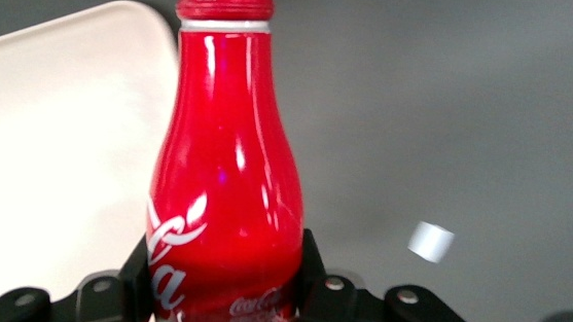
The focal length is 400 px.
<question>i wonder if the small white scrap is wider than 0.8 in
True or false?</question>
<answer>True</answer>
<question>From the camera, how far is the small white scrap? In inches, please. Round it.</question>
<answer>12 in</answer>
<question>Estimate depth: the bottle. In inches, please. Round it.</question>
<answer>4 in</answer>
